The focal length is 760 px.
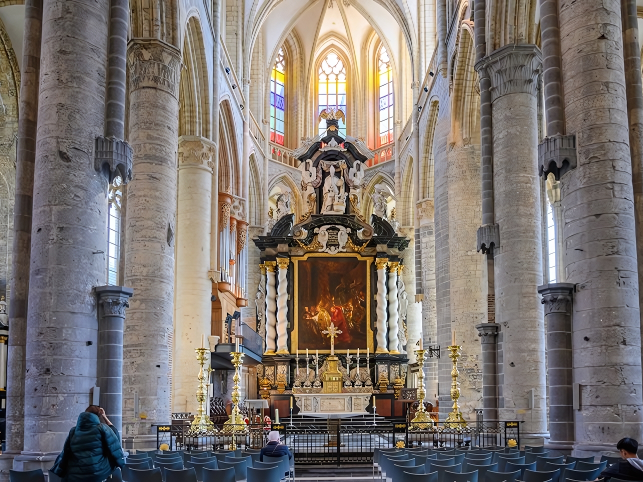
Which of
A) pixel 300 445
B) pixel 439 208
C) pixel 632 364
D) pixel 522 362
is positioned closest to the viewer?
pixel 632 364

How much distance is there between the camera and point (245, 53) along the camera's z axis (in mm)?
37011

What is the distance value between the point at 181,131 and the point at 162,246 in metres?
7.48

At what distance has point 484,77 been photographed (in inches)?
740

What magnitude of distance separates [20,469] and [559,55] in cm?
1078

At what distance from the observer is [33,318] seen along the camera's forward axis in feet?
38.7

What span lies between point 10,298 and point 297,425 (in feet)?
45.4

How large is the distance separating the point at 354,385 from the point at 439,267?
6859mm

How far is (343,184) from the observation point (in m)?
34.2

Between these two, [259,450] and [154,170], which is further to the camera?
[154,170]

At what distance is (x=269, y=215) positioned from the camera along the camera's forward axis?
3612 cm

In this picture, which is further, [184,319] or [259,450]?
[184,319]

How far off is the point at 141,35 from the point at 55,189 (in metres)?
8.15

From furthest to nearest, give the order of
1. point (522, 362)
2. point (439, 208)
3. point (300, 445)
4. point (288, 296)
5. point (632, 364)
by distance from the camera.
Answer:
point (288, 296), point (439, 208), point (300, 445), point (522, 362), point (632, 364)

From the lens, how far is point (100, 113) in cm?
1282

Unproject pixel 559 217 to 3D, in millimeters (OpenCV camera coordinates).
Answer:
(8774, -875, 28063)

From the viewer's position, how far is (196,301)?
23.7 m

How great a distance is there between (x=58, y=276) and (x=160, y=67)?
28.3ft

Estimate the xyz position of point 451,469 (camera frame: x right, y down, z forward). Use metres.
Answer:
(1.49, 2.63, 8.77)

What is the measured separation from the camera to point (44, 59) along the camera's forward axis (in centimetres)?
1261

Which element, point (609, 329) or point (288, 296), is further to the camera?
point (288, 296)

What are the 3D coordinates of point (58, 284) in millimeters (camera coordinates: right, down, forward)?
(-4051, 675, 11834)

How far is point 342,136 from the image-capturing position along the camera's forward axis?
35617 millimetres
